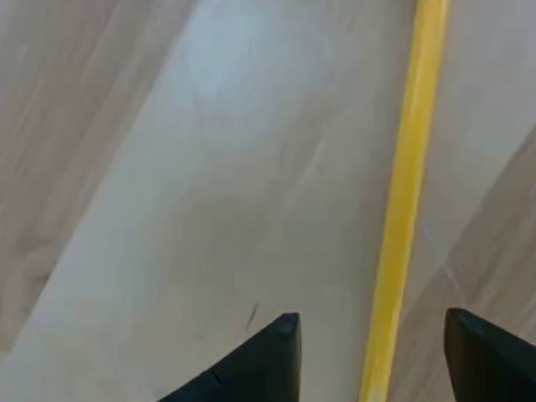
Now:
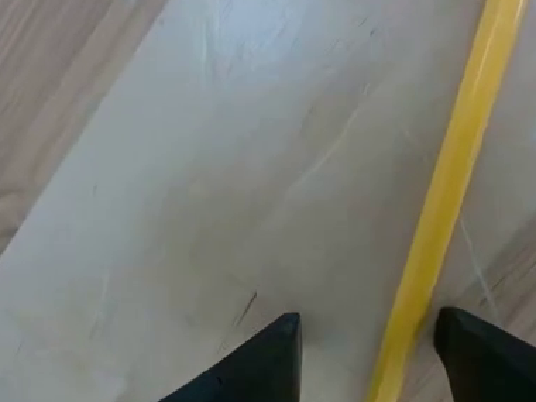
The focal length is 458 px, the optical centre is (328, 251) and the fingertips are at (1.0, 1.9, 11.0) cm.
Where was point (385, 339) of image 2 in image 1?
[370, 334]
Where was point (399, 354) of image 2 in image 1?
[384, 346]
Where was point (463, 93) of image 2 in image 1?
[404, 116]
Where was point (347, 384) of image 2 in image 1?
[345, 374]
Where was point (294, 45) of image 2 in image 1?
[264, 94]
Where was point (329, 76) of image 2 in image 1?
[295, 115]
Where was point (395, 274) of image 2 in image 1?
[372, 275]
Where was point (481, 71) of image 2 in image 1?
[416, 96]
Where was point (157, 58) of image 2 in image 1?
[155, 118]
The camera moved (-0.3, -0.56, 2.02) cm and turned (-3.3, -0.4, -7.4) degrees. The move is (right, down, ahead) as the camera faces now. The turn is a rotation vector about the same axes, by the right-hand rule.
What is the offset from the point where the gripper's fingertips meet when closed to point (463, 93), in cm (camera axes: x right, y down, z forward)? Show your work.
Match in image 1: (404, 116)
Lens distortion: small
Without the rotation = (404, 116) rotated by (3.3, 0.4, 7.4) degrees = (428, 98)
Shift in x = 428 − 463 = -35 px
Pixels from centre = 428 − 328 = 100 px
Depth = (focal length × move right − pixels from centre × move ahead) / shift = (458 × (-0.3) − 100 × 2.02) / (-35) = (-137.4 − 202) / (-35) = -339.4 / (-35) = 9.7 cm
Right of the camera = (x − centre x) × depth / focal length = (463 − 328) × 9.7 / 458 = 2.9 cm
Down from the camera = (y − centre y) × depth / focal length = (93 − 251) × 9.7 / 458 = -3.3 cm
Offset = (right, down, depth) − fingertips = (2.9, -3.3, 9.7) − (1.0, 1.9, 11.0) = (1.9, -5.2, -1.3) cm
Would the fingertips close on that exact spot? no
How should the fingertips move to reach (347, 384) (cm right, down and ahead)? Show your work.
Match in image 1: (345, 374)
Lens distortion: small
Without the rotation = (345, 374) rotated by (3.3, 0.4, 7.4) degrees = (334, 348)
Shift in y = 348 − 384 = -36 px
Pixels from centre = 348 − 251 = 97 px
Depth = (focal length × move down − pixels from centre × move ahead) / shift = (458 × (-0.56) − 97 × 2.02) / (-36) = (-256.48 − 195.94) / (-36) = -452.42 / (-36) = 12.6 cm
Right of the camera = (x − centre x) × depth / focal length = (347 − 328) × 12.6 / 458 = 0.5 cm
Down from the camera = (y − centre y) × depth / focal length = (384 − 251) × 12.6 / 458 = 3.7 cm
Offset = (right, down, depth) − fingertips = (0.5, 3.7, 12.6) − (1.0, 1.9, 11.0) = (-0.5, 1.8, 1.6) cm
Would the fingertips close on that exact spot? no
